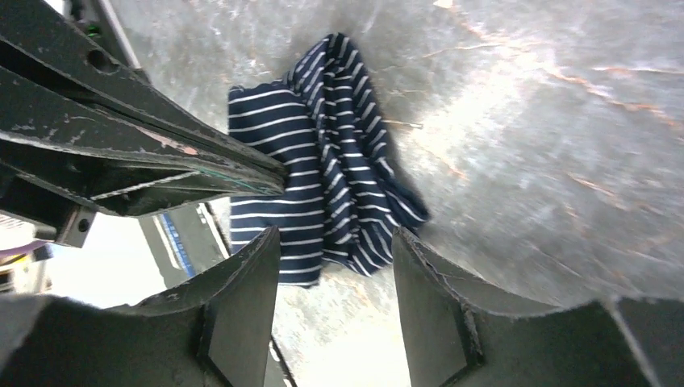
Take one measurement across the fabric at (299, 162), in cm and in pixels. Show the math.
Real size: about 9.3 cm
Edge pixels: (266, 84), (344, 265)
Apparent size = sqrt((344 - 266)^2 + (265 - 84)^2) = 197 px
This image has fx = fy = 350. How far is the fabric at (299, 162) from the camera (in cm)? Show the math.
Distance = focal length * real size / apparent size = 350 * 9.3 / 197 = 16.5 cm
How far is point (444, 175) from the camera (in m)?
0.147
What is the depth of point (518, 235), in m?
0.132
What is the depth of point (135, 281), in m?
0.380
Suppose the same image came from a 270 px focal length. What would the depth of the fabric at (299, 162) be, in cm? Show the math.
Distance = focal length * real size / apparent size = 270 * 9.3 / 197 = 12.7 cm
